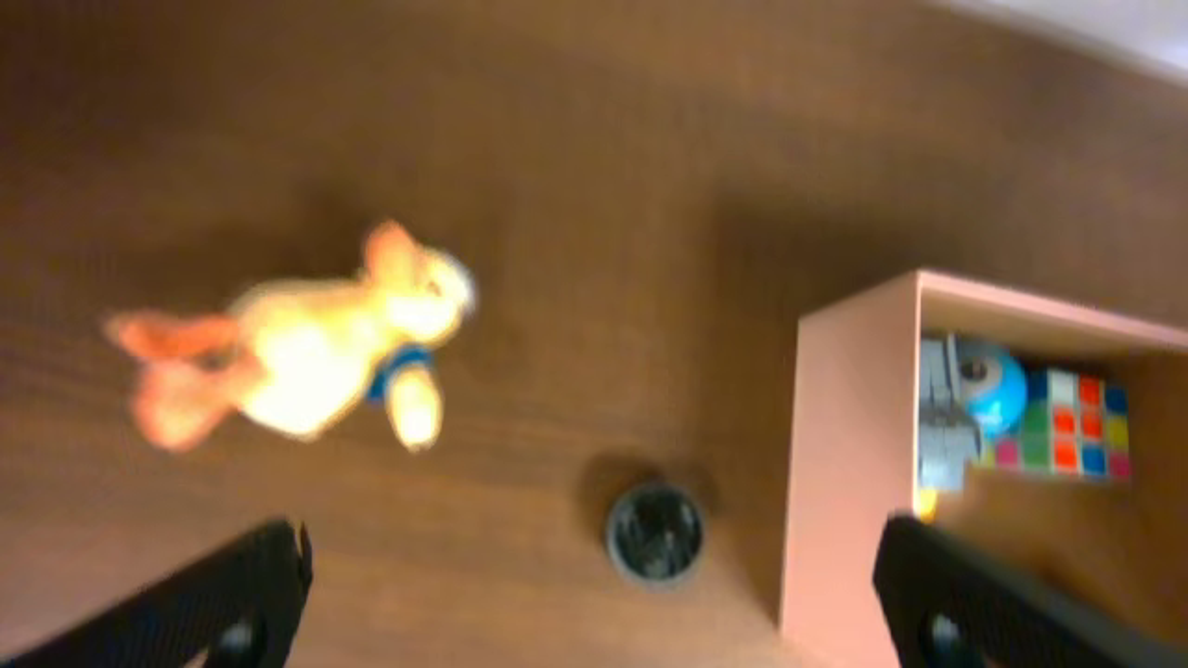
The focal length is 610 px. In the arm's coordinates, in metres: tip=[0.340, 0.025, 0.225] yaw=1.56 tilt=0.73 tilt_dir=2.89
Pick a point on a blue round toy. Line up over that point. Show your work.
Blue round toy: at (992, 396)
Where the gripper would land: (502, 503)
Error right in the image ≈ 0.262 m
Error up in the image ≈ 0.059 m
Image right, in the arm's axes = (cos(yaw), sin(yaw)) = (cos(1.56), sin(1.56)) = (0.011, 1.000)
Image up, in the arm's axes = (-sin(yaw), cos(yaw)) = (-1.000, 0.011)
Move = error right · image right + error up · image up = 0.262 · (0.011, 1.000) + 0.059 · (-1.000, 0.011) = (-0.056, 0.263) m
Target = tip + move = (0.340, 0.025) + (-0.056, 0.263) = (0.284, 0.288) m
Length of the move = √((-0.056)² + 0.263²) = 0.269 m
Lined up before moving (within 0.02 m)? 0.269 ≥ 0.02, so no
